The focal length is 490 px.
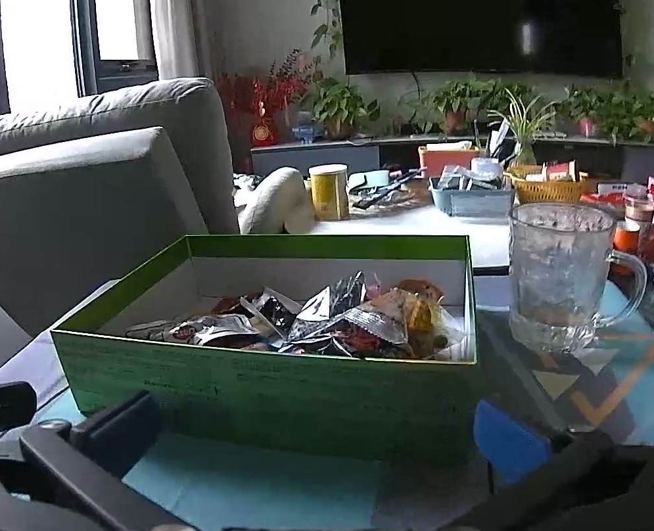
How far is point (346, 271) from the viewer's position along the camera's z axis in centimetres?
44.7

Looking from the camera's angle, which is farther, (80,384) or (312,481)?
(80,384)

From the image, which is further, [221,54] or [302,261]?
[221,54]

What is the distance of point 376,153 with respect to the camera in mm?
2434

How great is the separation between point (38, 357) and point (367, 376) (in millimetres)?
329

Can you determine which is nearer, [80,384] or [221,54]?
[80,384]

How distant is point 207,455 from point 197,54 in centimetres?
244.5

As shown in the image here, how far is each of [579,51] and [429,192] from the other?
1.85m

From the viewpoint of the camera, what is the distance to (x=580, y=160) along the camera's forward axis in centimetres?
230.9

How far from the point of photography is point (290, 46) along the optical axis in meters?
2.49

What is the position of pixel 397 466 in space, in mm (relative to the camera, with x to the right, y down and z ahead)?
(40, 112, 255)

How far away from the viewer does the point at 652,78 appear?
2229mm

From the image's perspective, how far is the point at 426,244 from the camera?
420 millimetres

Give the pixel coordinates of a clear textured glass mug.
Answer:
(561, 280)

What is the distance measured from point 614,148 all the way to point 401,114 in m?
1.19

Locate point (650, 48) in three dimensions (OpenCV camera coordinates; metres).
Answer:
(1.870, -1.263, 2.167)

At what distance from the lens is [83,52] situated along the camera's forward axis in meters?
1.73

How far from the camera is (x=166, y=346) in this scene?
0.27 m
